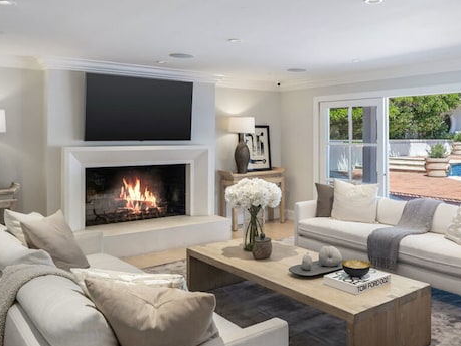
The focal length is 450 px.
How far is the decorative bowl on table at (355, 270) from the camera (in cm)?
285.0
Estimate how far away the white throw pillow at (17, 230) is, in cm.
303.1
